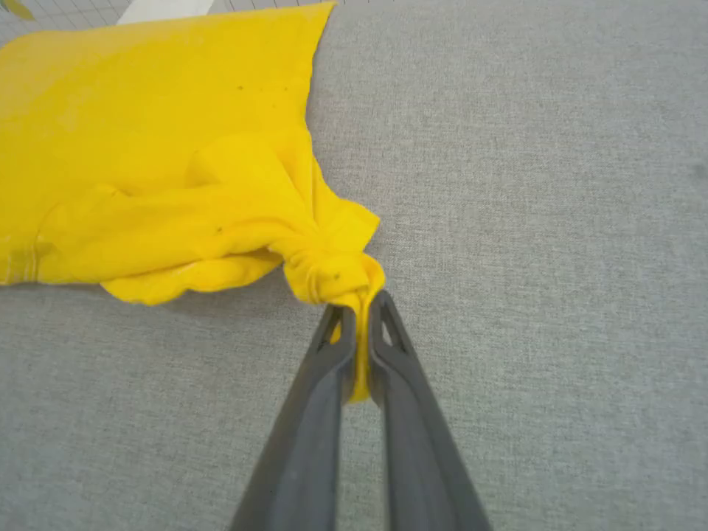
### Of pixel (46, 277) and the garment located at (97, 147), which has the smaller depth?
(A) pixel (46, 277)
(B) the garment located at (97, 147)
A

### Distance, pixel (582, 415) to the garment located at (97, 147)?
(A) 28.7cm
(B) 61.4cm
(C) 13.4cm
A

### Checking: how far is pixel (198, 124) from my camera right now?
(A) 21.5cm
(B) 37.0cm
A

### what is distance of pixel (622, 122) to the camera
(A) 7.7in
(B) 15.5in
A

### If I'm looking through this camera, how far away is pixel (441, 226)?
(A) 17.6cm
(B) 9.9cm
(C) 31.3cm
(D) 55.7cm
A

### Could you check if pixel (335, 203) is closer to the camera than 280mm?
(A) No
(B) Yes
B

